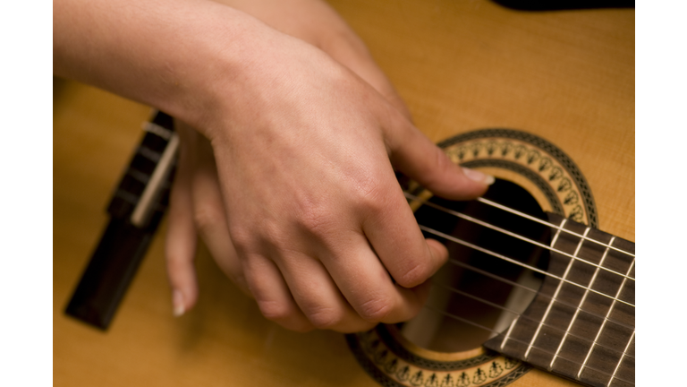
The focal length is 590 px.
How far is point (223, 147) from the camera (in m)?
0.207
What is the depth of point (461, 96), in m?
0.255
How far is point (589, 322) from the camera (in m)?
0.218
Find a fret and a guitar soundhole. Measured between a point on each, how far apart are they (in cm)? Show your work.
Fret: at (555, 293), depth ≈ 22.3 cm
Guitar soundhole: at (477, 272), depth ≈ 27.2 cm
Gap across the image ≈ 1.9 cm
Depth gap = 27.2 - 22.3 = 4.9 cm
Distance = sqrt(gap across the image^2 + depth gap^2) = sqrt(1.9^2 + 4.9^2) = 5.3 cm
